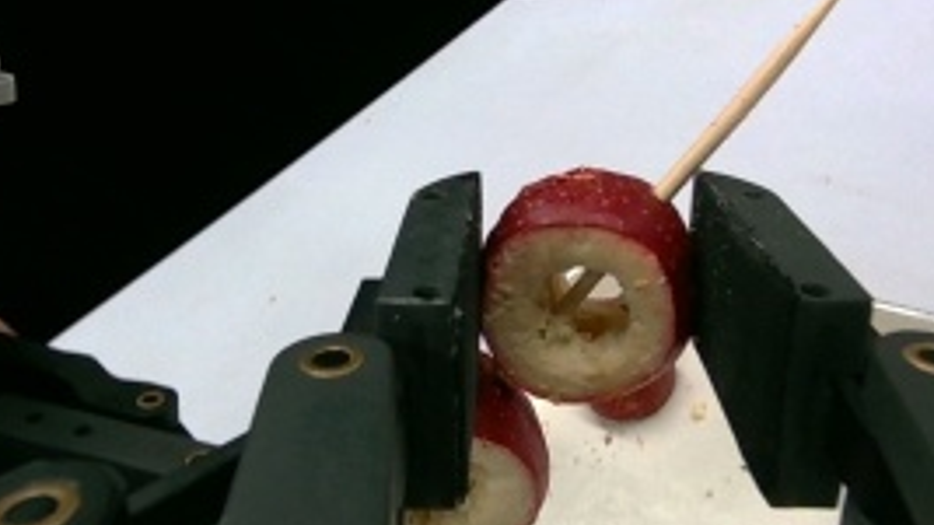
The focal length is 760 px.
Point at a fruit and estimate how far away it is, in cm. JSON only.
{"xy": [585, 222], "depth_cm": 8.4}
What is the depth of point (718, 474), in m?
0.196
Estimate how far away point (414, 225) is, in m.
0.086
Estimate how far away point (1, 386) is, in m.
0.144
